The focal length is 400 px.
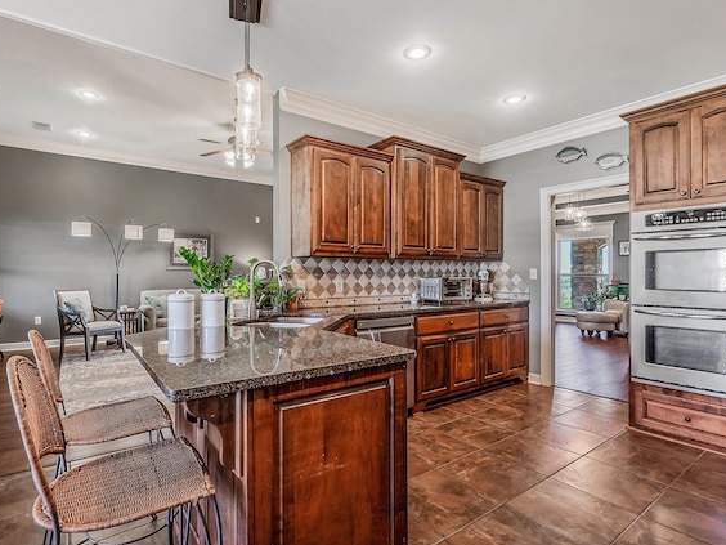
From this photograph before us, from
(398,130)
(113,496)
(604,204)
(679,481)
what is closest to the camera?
(113,496)

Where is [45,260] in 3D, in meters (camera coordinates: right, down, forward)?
(-4.71, -0.17, 5.84)

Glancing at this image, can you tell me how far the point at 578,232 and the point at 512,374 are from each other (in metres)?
7.58

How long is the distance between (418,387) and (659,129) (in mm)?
2683

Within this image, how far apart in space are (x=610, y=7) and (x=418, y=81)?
1333 mm

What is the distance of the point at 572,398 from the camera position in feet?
13.0

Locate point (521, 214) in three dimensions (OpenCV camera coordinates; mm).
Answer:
(1851, -676, 4764)

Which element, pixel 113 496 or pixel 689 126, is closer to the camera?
pixel 113 496

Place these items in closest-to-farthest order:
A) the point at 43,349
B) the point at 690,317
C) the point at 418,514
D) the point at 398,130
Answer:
the point at 43,349 → the point at 418,514 → the point at 690,317 → the point at 398,130

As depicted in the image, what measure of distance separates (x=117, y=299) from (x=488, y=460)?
239 inches

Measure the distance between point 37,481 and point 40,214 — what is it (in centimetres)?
644

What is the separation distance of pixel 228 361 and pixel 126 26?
2436 mm

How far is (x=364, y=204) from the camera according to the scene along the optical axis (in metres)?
3.56

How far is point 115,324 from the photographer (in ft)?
17.7

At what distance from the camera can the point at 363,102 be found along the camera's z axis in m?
3.69

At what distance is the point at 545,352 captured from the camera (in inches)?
176

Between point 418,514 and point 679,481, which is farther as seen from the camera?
point 679,481

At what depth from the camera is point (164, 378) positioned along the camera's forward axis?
1110 millimetres

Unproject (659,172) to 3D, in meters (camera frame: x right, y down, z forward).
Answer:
(2.18, -0.74, 3.03)

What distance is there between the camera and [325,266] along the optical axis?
12.4 ft

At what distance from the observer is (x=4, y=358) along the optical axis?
17.1 feet

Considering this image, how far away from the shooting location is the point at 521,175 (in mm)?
4768
